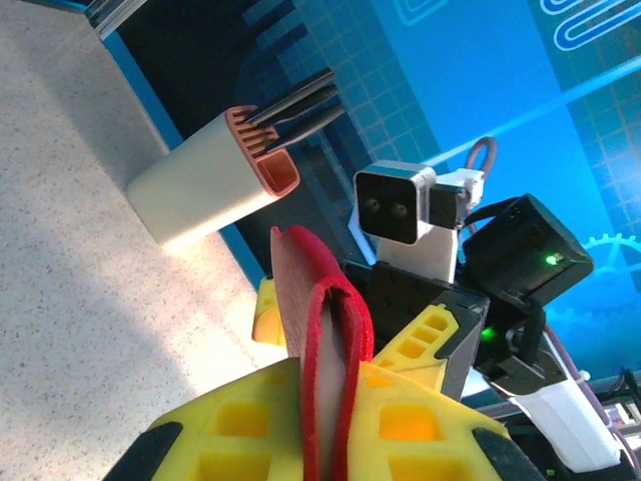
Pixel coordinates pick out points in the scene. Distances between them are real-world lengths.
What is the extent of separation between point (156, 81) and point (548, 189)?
71.8 cm

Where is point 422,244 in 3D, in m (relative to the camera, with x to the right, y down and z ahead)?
(0.059, 0.002, 0.227)

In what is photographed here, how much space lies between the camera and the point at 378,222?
22.9 cm

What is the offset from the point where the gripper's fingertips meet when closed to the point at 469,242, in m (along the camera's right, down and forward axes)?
(0.106, -0.033, 0.188)

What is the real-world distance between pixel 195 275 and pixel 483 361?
0.458 meters

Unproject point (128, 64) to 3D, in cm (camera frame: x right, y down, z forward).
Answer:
(-34.8, -31.8, 70.1)

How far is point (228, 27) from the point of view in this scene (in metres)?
0.662

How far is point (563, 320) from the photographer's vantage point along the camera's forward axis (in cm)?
70.5

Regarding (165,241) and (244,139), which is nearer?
(244,139)

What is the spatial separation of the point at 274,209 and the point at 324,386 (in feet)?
2.309

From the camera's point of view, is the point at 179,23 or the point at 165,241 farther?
the point at 179,23

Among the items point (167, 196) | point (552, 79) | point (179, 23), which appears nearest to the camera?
point (167, 196)

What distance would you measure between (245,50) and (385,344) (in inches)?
23.86

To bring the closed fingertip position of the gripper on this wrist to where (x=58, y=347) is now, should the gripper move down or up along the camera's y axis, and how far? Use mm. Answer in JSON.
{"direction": "down", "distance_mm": 76}

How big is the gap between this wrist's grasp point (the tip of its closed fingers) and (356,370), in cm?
2.4

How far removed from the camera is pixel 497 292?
0.267m

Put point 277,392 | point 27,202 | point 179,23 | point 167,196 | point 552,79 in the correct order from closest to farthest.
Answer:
1. point 277,392
2. point 27,202
3. point 167,196
4. point 552,79
5. point 179,23

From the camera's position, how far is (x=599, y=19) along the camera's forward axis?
1.755ft

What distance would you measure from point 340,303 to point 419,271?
16.1 cm

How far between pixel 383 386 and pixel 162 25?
0.790 meters

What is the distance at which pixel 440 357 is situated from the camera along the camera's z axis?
16.4 cm

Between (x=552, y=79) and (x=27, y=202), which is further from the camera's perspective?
(x=552, y=79)

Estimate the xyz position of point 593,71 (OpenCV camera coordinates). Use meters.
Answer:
(0.395, -0.243, 0.558)

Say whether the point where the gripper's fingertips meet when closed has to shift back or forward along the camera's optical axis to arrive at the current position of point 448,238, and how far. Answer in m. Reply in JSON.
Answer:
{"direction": "forward", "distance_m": 0.125}

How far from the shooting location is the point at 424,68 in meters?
0.613

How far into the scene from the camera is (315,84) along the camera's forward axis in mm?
519

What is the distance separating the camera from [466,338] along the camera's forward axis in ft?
0.575
